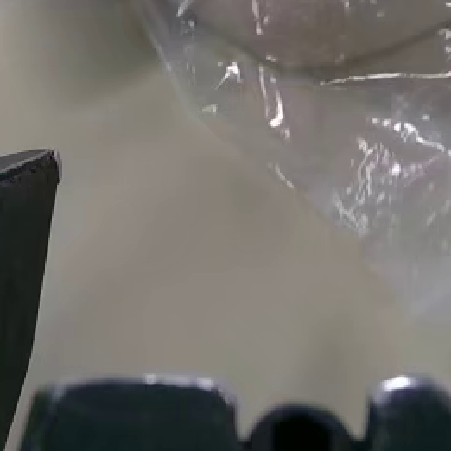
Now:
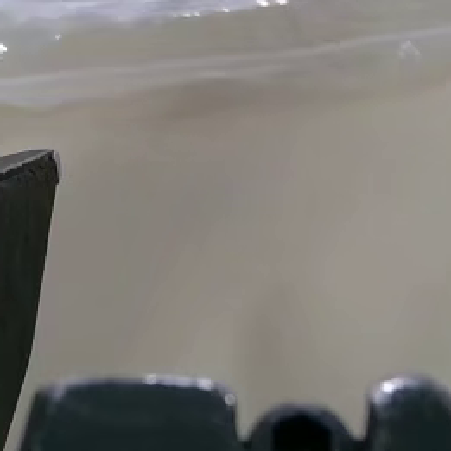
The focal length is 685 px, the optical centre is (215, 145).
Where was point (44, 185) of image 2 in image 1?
on the gripper
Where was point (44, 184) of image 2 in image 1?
on the gripper
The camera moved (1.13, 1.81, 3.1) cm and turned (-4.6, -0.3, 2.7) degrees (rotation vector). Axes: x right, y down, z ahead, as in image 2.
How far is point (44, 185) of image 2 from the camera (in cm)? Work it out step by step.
Same point in image 1: it moves with the camera, so can't triangulate
Depth ≈ 9.4 cm
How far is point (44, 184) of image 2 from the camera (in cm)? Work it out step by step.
Same point in image 1: it moves with the camera, so can't triangulate
Depth ≈ 9.4 cm
